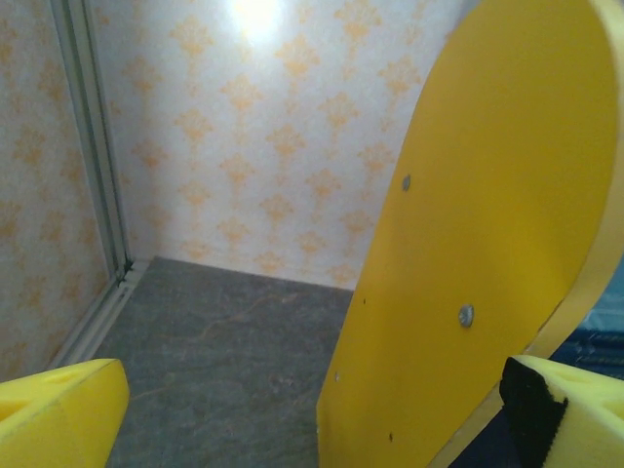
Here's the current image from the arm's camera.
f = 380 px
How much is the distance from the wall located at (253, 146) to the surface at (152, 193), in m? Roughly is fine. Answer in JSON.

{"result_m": 0.21}

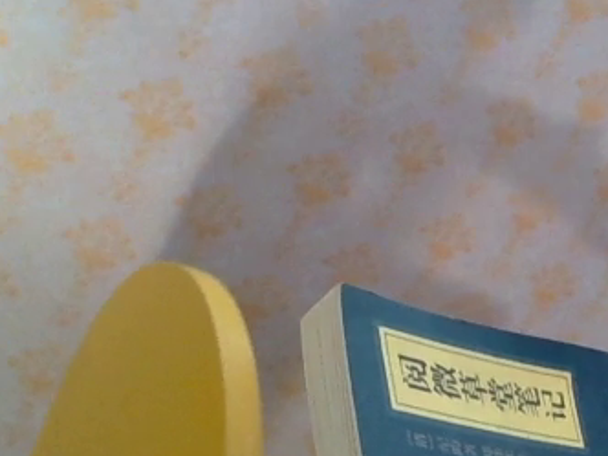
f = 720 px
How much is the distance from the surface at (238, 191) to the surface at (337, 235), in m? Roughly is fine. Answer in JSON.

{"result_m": 0.10}

